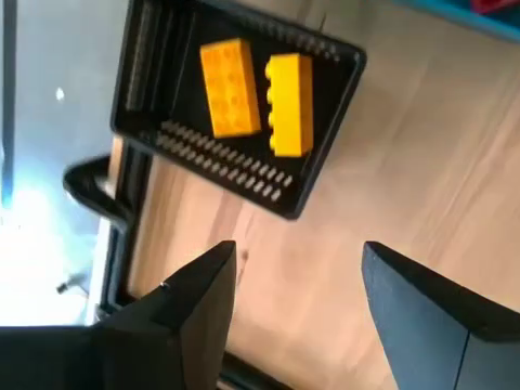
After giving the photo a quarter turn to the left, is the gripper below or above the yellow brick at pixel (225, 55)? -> above
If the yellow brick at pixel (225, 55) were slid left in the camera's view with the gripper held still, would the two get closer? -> no
